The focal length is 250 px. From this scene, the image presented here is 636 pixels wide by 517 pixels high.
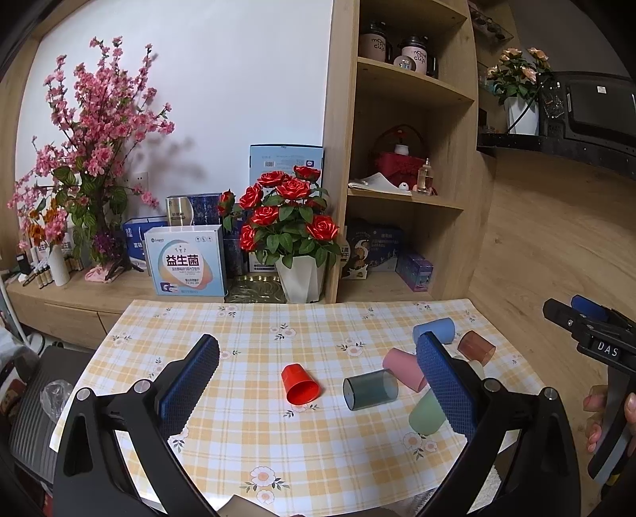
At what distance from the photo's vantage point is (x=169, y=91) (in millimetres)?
712

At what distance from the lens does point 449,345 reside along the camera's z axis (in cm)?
59.1

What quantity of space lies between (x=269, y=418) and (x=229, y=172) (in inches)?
35.14

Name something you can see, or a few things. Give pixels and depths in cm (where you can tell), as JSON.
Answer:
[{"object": "pale box", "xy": [187, 258], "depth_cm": 73.1}, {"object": "small red plastic cup", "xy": [300, 384]}]

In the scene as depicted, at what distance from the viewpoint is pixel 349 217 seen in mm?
1009

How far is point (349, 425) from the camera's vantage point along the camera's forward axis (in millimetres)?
382

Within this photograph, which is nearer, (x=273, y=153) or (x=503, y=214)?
(x=503, y=214)

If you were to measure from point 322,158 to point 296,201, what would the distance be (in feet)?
1.181

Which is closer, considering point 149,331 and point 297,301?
point 149,331

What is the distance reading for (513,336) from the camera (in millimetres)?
572

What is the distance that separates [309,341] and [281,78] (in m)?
0.970

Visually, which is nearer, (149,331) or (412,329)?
(149,331)

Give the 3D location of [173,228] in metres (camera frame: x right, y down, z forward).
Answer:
(-0.490, -0.123, 0.728)

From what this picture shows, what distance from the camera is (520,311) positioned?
0.556m

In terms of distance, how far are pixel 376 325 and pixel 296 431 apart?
39.8 cm

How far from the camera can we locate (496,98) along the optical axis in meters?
0.573

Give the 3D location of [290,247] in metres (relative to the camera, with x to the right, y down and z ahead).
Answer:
(-0.063, -0.039, 0.583)

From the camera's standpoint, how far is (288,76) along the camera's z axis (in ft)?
2.540
